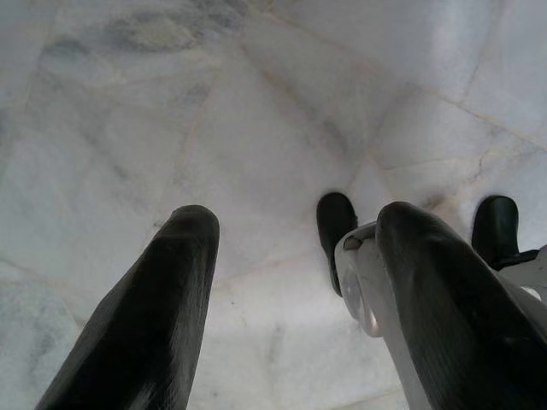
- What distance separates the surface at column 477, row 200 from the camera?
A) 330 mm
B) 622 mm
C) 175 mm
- B
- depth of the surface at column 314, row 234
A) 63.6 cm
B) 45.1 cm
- A
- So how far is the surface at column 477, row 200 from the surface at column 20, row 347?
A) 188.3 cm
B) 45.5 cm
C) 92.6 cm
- C
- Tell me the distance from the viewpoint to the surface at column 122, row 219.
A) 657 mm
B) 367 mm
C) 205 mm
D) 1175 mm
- A
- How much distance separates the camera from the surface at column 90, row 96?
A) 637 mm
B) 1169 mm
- A
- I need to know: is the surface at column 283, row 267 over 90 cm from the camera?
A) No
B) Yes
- A
